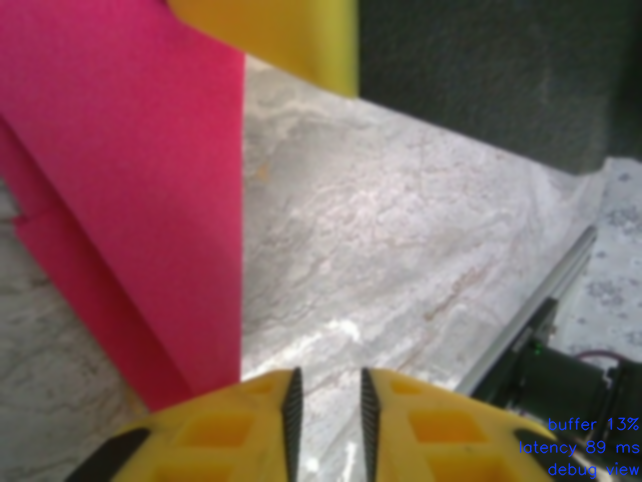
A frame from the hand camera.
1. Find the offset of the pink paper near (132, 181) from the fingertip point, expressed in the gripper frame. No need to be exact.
0.03 m left, then 0.05 m up, then 0.00 m back
